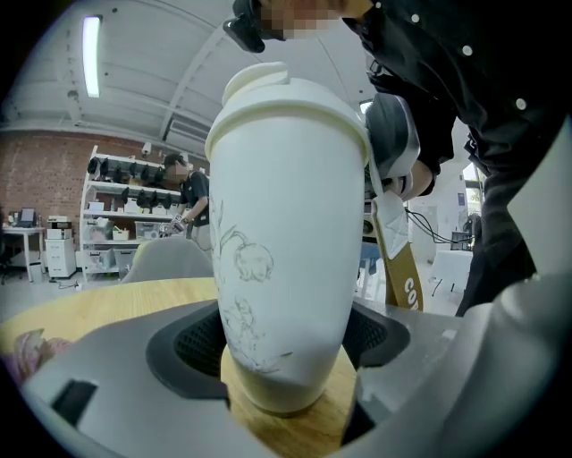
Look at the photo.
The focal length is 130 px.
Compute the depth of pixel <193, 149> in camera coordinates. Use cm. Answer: Approx. 247.2 cm
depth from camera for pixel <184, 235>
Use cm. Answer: Approx. 203.3 cm
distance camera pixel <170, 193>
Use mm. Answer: Approx. 1881 mm
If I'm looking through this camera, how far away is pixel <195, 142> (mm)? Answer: Approx. 2222 mm
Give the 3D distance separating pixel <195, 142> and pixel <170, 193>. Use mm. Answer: Approx. 1230 mm
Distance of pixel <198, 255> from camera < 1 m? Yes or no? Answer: Yes
